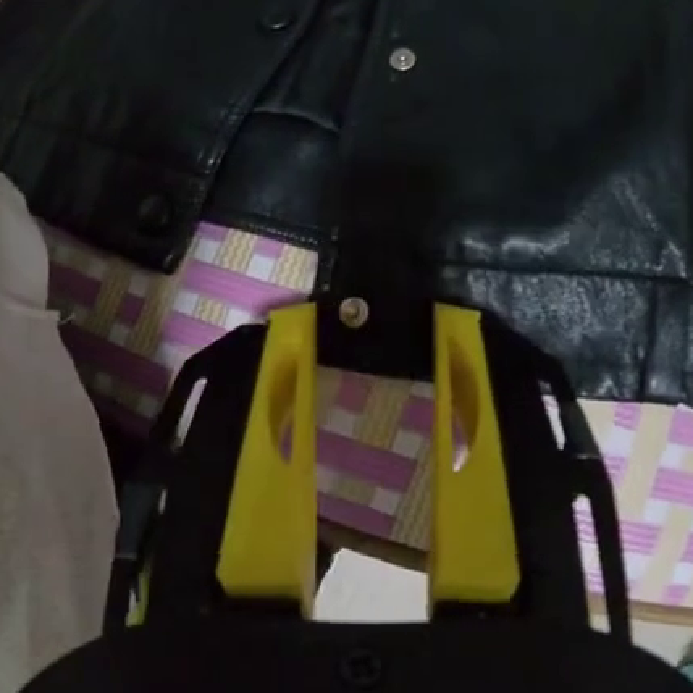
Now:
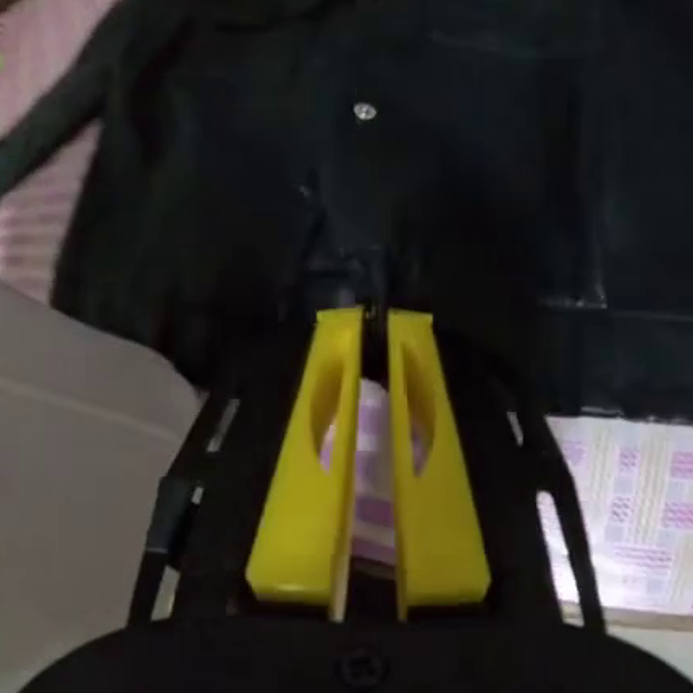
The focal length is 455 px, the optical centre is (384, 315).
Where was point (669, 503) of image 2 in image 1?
[661, 471]
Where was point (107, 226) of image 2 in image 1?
[17, 44]
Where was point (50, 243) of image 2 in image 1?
out of view
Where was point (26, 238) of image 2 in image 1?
out of view
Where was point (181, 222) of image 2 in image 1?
[109, 41]
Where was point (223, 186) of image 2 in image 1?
[173, 7]
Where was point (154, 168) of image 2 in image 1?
out of view
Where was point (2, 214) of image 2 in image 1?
out of view
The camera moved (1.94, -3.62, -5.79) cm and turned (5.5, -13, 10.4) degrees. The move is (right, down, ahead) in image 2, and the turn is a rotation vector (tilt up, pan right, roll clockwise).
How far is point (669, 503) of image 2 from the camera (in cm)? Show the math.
Same point in image 1: (661, 471)
Lens distortion: too large to triangulate
Estimated depth ~ 17.9 cm
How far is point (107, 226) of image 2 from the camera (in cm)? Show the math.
Same point in image 1: (17, 44)
Lens distortion: too large to triangulate
Estimated depth ~ 31.6 cm
